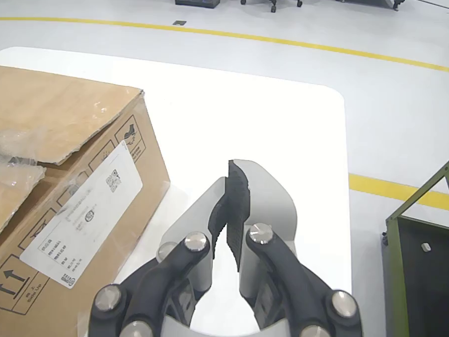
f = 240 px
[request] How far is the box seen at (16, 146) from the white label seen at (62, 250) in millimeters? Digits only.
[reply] 96
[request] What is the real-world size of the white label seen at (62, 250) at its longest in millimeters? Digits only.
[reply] 130
